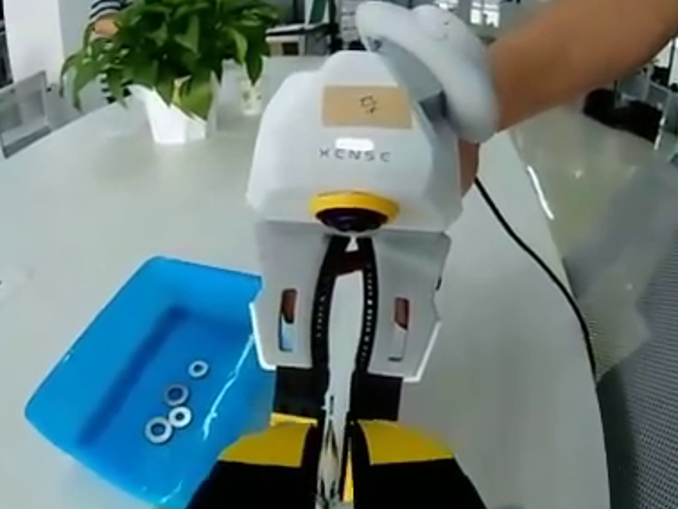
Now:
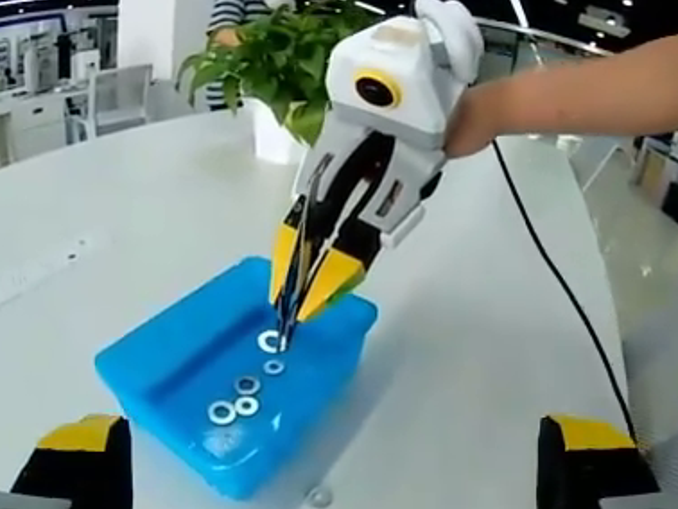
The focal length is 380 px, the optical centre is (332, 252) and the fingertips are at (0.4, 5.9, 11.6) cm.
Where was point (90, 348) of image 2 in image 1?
[21, 399]
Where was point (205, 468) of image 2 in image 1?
[153, 498]
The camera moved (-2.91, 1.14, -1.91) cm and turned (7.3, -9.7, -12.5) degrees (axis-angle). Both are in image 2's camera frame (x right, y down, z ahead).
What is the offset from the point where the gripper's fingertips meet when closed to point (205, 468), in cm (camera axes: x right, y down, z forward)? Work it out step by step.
Match in image 1: (153, 498)
Lens distortion: too large to triangulate
Depth by eye ≈ 15.4 cm
Right of the camera ≈ -6.1 cm
Down from the camera ≈ 10.5 cm
From the fingertips = (right, down, depth) - fingertips = (-6.1, 10.5, 15.4) - (0.4, 5.9, 11.6) = (-6.5, 4.6, 3.8) cm
Is that point where the fingertips would close? no
